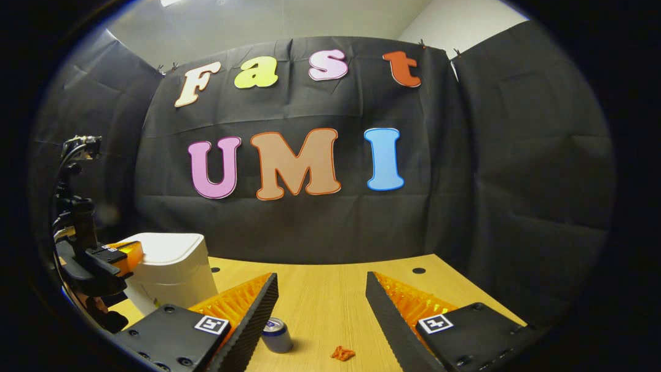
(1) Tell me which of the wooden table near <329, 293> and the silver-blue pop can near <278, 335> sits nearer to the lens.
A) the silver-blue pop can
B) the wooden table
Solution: A)
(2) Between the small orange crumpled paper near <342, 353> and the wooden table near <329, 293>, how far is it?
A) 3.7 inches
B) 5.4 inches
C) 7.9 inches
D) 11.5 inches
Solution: D)
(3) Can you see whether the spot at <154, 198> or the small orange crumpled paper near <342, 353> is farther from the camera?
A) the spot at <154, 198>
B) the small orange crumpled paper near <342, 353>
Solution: A)
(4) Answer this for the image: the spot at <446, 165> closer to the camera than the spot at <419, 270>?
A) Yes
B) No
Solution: B)
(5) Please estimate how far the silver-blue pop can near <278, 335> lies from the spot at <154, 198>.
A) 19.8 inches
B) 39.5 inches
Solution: B)
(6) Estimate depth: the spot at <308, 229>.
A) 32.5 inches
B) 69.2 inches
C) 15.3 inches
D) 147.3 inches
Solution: A)
